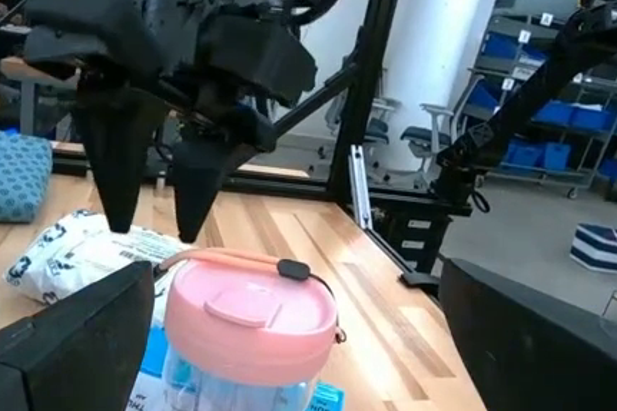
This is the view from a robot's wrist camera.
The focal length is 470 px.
offset from gripper axis to the pink-lidded container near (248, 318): 2 centimeters left; 6 centimeters down
the pink-lidded container forward offset from fingertips along the tool axis: 8 centimeters
